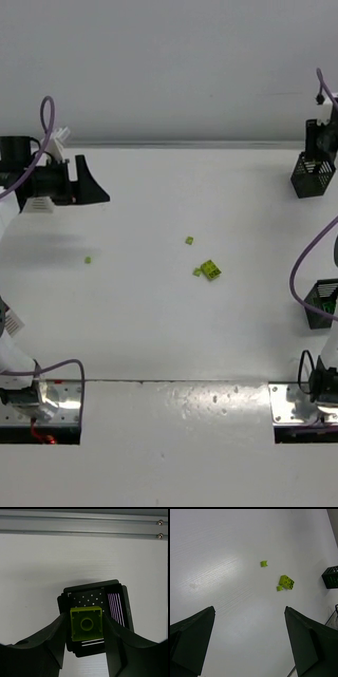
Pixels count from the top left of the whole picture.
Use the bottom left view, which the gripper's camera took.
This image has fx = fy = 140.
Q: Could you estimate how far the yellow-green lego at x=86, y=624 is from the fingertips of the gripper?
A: 14 mm.
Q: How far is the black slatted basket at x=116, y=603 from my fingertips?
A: 67 mm.
